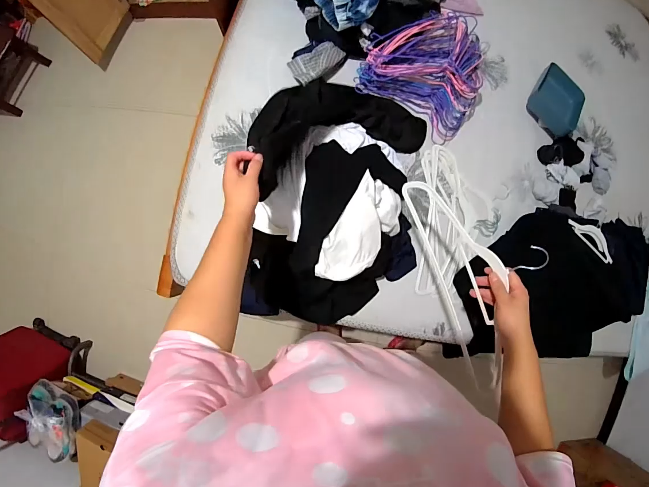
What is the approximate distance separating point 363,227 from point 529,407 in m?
0.505

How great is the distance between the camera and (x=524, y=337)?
0.446m

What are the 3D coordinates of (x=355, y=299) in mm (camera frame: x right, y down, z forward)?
(79, 141, 888)

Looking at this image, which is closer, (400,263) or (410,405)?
(410,405)

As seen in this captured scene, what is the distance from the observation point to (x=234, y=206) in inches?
20.65

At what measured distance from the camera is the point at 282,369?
45.1 centimetres

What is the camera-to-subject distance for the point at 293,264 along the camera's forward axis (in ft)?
2.714

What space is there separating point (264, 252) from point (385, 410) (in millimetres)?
580

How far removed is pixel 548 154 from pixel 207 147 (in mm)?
1040

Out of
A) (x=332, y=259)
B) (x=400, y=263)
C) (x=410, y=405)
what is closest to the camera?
(x=410, y=405)

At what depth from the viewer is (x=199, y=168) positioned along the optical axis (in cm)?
92.8

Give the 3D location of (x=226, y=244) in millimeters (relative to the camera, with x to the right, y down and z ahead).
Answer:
(-140, 2, 491)

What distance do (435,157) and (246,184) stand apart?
60.8 cm

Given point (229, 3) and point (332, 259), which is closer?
point (332, 259)

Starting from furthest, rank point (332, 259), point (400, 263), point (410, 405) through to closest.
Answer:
point (400, 263), point (332, 259), point (410, 405)

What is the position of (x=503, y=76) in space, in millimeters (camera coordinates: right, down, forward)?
(618, -557, 985)

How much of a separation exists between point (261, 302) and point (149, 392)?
0.605m

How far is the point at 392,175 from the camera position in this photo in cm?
85.3

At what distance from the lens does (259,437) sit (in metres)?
0.244

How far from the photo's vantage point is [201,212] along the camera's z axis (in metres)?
0.918

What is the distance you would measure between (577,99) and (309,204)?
0.989 m

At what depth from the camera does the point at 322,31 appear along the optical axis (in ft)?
2.968
